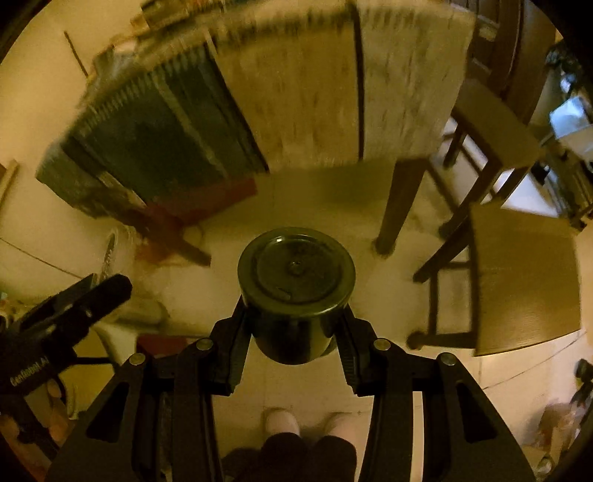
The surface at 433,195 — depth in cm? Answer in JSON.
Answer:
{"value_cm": 76.5}
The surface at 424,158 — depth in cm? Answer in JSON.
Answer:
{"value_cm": 29.8}
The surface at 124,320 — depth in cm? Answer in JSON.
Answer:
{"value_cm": 61.8}
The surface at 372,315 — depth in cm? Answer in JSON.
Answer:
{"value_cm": 68.2}
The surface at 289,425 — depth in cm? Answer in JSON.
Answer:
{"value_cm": 56.2}
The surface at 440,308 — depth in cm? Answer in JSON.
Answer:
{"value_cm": 62.8}
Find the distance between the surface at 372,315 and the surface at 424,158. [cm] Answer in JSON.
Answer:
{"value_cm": 53.1}
